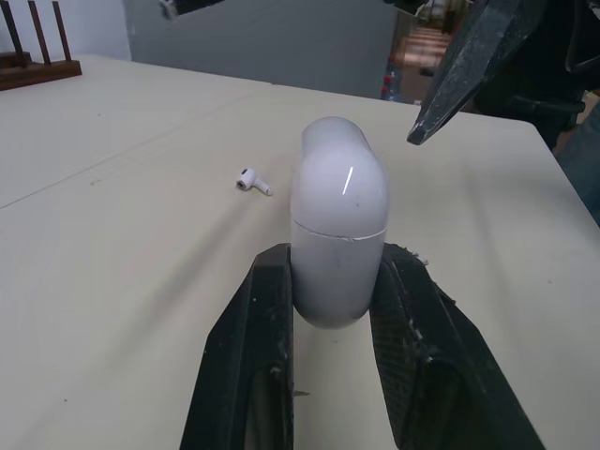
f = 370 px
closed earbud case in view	YES
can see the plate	NO
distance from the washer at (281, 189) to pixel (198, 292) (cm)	no washer visible
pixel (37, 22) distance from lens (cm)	49
